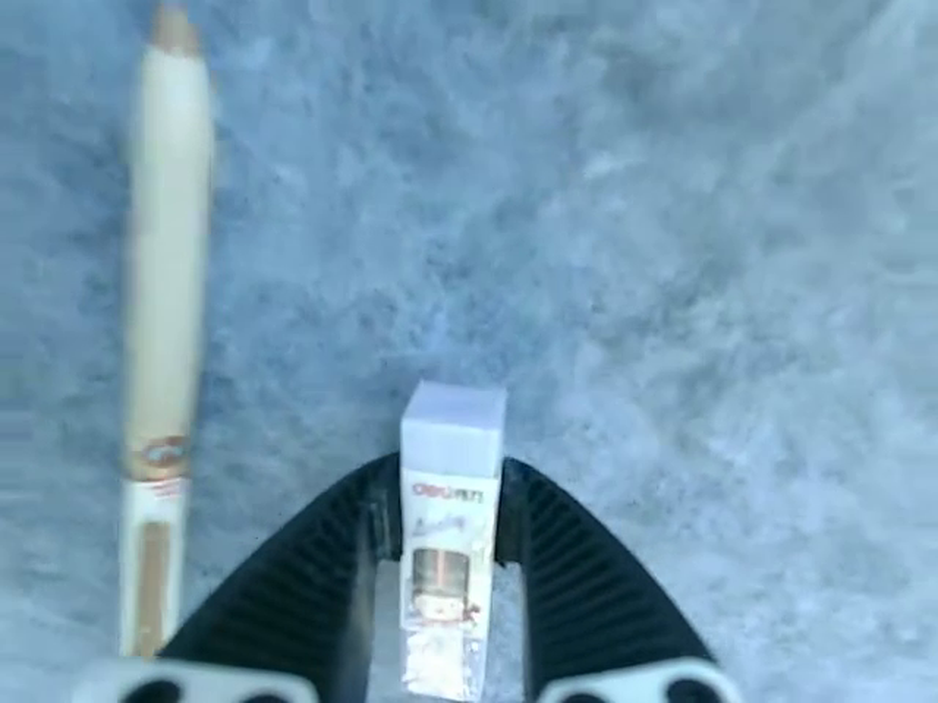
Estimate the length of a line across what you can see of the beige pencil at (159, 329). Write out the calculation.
Physical span: about 1.3 cm
Edge pixels: (124, 329), (202, 331)
Span in the image = sqrt((202 - 124)^2 + (331 - 329)^2) = 78 px
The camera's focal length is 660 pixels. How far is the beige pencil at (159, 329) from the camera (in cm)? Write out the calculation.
Depth = focal length * physical span / span in the image = 660 * 1.3 / 78 = 11.0 cm
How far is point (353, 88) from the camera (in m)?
0.100
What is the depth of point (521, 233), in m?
0.110
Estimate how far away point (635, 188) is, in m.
0.107
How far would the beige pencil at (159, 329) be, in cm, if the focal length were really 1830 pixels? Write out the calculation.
Depth = focal length * physical span / span in the image = 1830 * 1.3 / 78 = 30.5 cm
